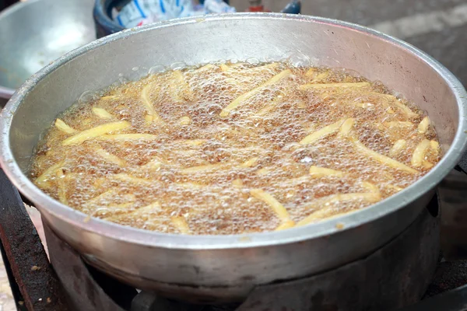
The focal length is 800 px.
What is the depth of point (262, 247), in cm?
58.2
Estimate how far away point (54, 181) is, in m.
0.741
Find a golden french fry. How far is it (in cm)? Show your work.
Position in the image: (335, 200)
Edge pixels: (296, 225), (378, 192)
Size in the image = √((378 − 296)² + (225 − 192)²) = 88 px
Physical size ≈ 7.5 cm
Depth = focal length × physical size ÷ size in the image = 800 × 7.5 ÷ 88 = 68.2 cm
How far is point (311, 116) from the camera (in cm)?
82.2
